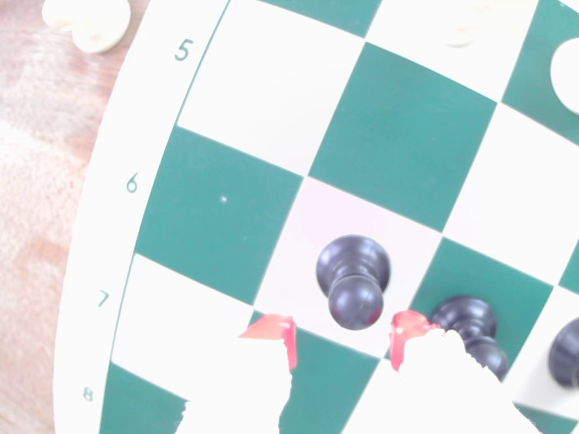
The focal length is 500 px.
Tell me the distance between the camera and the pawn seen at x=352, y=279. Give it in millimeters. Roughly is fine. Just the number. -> 102
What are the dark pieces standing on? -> A green and white chessboard
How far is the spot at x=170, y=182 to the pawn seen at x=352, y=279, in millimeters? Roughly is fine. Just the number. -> 55
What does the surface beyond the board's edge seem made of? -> Wood
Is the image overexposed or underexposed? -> Overexposed
